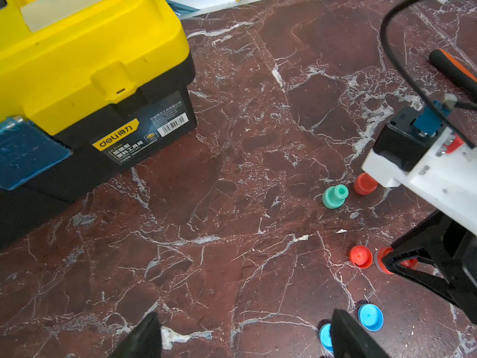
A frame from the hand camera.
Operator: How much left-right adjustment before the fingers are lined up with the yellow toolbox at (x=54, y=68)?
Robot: left: 0.146 m
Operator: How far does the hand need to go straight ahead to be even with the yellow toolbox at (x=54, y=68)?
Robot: approx. 0.134 m
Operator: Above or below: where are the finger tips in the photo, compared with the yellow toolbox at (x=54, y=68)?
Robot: below
